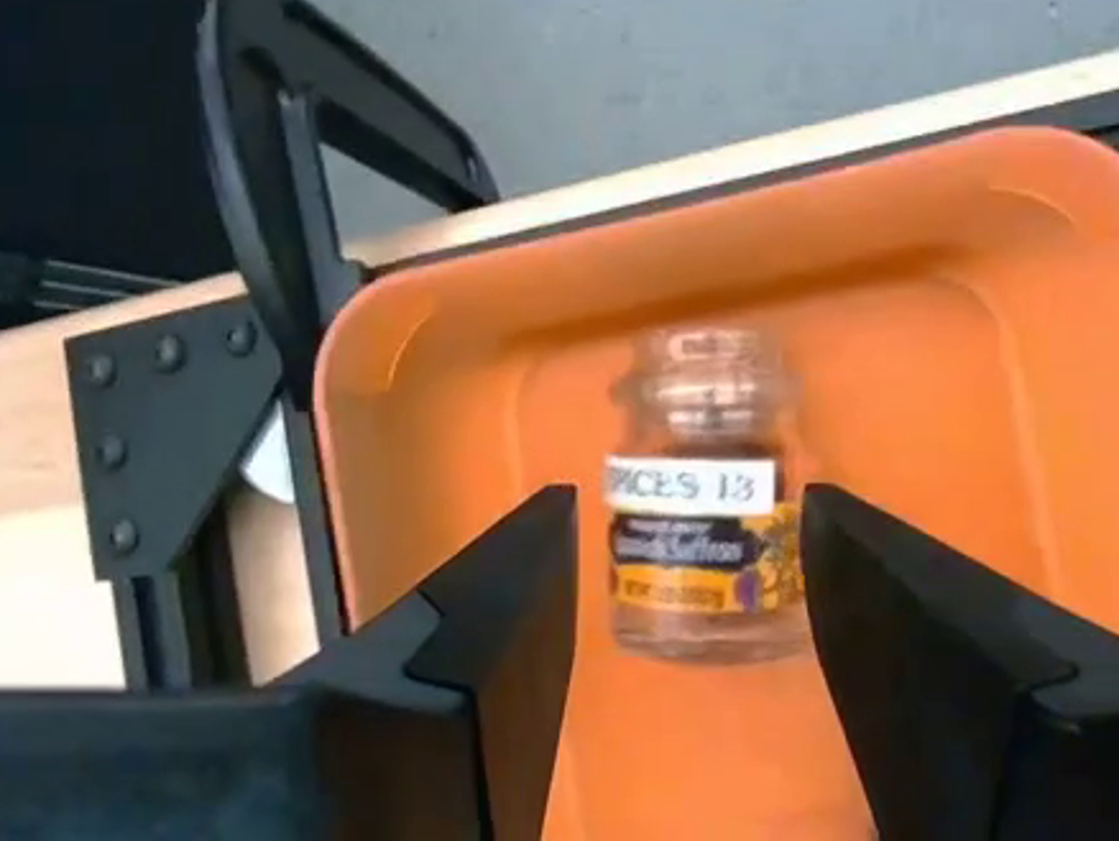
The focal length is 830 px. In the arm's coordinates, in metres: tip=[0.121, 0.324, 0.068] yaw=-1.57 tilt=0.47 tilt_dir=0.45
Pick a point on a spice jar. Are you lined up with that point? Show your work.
Spice jar: pixel (698, 481)
Where the gripper would land: (706, 517)
Gap right in the image ≈ -0.001 m
Gap up in the image ≈ 0.006 m
Image right, in the arm's axes = (cos(yaw), sin(yaw)) = (cos(-1.57), sin(-1.57)) = (0.001, -1.000)
Image up, in the arm's axes = (-sin(yaw), cos(yaw)) = (1.000, 0.001)
Move = gap right × image right + gap up × image up = -0.001 × (0.001, -1.000) + 0.006 × (1.000, 0.001) = (0.006, 0.001) m
Goal = tip + move = (0.121, 0.324) + (0.006, 0.001) = (0.127, 0.325) m
Distance to move = √(0.006² + 0.001²) = 0.006 m
Lined up (within 0.02 m)? 0.006 < 0.02, so yes
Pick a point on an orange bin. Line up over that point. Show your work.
Orange bin: pixel (954, 269)
Where the gripper would land: (706, 517)
Gap right in the image ≈ 0.047 m
Gap up in the image ≈ 0.048 m
Image right, in the arm's axes = (cos(yaw), sin(yaw)) = (cos(-1.57), sin(-1.57)) = (0.001, -1.000)
Image up, in the arm's axes = (-sin(yaw), cos(yaw)) = (1.000, 0.001)
Move = gap right × image right + gap up × image up = 0.047 × (0.001, -1.000) + 0.048 × (1.000, 0.001) = (0.048, -0.047) m
Goal = tip + move = (0.121, 0.324) + (0.048, -0.047) = (0.169, 0.277) m
Distance to move = √(0.048² + (-0.047)²) = 0.067 m
Lined up before the move (within 0.02 m)? 0.067 ≥ 0.02, so no
